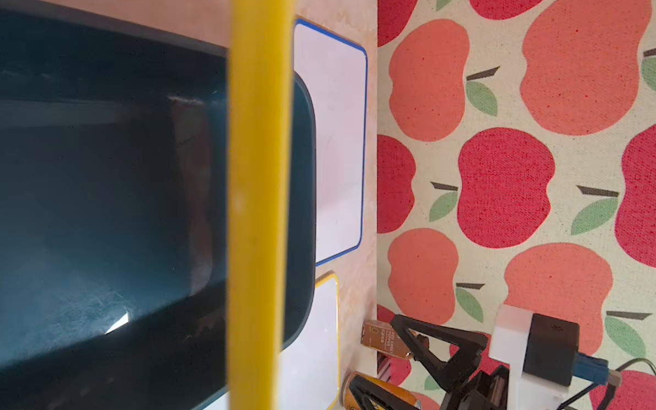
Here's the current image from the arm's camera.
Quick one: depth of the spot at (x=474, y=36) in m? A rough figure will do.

The spot at (x=474, y=36) sits 0.67 metres from the camera.

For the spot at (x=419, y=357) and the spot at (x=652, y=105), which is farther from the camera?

Of the spot at (x=419, y=357) and the spot at (x=652, y=105), the one farther from the camera is the spot at (x=652, y=105).

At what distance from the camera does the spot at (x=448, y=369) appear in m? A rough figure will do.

The spot at (x=448, y=369) appears at a camera distance of 0.37 metres.

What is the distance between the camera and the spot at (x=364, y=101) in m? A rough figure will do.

In camera coordinates, the spot at (x=364, y=101) has a depth of 0.63 metres.

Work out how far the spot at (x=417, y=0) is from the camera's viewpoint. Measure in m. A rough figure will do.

From the viewpoint of this photo, the spot at (x=417, y=0) is 0.70 metres away.

